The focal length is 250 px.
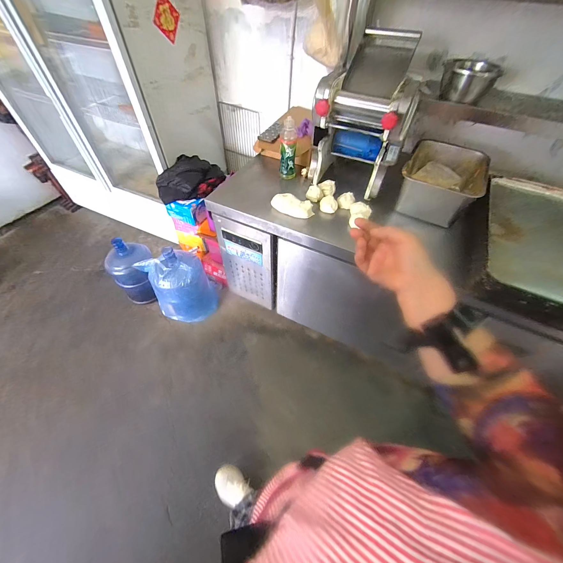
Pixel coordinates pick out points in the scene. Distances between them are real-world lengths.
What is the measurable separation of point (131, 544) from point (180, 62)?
6.848ft

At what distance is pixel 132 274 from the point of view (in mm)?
1434

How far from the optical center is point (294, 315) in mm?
1364

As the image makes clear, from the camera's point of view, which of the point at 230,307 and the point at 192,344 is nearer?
the point at 192,344

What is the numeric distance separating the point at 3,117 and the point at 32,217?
2.358ft

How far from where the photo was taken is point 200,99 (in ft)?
4.82

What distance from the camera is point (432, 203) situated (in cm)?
88.0

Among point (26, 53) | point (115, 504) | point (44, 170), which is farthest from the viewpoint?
point (44, 170)

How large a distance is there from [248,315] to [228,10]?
156.2 centimetres

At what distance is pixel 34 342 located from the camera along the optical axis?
1.48 meters

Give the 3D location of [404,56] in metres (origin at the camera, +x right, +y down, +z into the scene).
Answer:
(0.392, -0.718, 0.811)

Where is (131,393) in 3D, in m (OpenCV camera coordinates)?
(-0.762, 0.566, 1.290)

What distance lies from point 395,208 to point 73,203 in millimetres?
2546

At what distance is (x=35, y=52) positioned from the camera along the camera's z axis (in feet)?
3.92

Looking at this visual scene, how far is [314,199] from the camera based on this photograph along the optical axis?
0.99 m

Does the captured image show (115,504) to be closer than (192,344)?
Yes

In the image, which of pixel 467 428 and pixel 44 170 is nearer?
pixel 467 428

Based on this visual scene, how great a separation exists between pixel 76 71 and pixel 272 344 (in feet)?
7.78

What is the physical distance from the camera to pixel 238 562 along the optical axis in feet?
0.94

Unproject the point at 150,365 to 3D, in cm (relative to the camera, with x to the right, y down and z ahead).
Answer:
(-71.0, 45.3, 138.0)

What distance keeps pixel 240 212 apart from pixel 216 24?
1067 millimetres

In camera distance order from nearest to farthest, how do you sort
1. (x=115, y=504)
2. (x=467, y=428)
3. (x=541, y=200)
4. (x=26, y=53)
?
(x=467, y=428)
(x=541, y=200)
(x=115, y=504)
(x=26, y=53)

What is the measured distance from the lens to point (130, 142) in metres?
2.15
